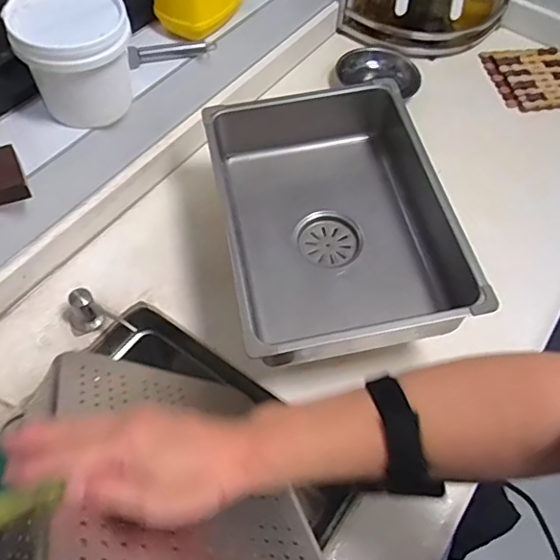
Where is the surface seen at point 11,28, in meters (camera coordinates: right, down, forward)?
(-0.288, -0.269, 0.579)

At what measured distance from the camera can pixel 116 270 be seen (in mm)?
757

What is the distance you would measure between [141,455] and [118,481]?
0.83 inches

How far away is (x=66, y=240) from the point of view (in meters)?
0.701

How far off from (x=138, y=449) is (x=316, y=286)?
369mm

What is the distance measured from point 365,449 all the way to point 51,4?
572 millimetres

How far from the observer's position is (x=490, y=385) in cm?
34.1

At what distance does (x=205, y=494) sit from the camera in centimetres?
36.0

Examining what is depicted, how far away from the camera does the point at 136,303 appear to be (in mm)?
704

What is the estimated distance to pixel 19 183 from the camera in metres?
0.587

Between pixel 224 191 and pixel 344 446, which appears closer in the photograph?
pixel 344 446

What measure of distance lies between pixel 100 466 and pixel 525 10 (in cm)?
104.0

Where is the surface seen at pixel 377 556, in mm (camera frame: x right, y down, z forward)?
(102, 289, 566)

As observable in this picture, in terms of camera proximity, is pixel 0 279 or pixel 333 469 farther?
pixel 0 279

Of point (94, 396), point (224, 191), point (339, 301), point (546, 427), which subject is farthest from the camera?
point (339, 301)

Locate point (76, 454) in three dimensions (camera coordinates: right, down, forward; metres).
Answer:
(-0.136, 0.116, 0.362)

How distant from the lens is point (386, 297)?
0.672m

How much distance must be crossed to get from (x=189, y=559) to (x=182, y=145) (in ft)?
1.927

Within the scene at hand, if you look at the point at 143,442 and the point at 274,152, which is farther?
the point at 274,152

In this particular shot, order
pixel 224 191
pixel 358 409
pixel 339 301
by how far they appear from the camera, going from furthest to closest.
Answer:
pixel 339 301 → pixel 224 191 → pixel 358 409

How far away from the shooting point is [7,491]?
354 millimetres

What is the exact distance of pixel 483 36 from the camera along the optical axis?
0.998 metres

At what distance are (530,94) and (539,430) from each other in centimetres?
76.1
